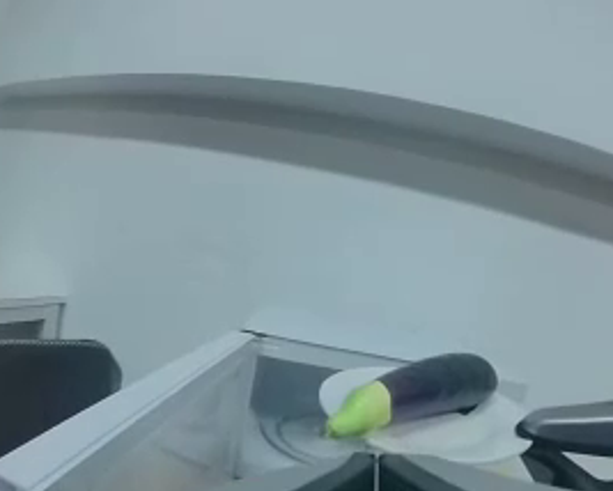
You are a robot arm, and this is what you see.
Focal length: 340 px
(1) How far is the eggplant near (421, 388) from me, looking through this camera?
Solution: 20.2 cm.
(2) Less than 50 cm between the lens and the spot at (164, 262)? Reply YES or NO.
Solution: NO.
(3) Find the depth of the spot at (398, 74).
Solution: 73.7 cm.
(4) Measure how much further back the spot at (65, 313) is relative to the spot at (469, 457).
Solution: 100.0 cm.
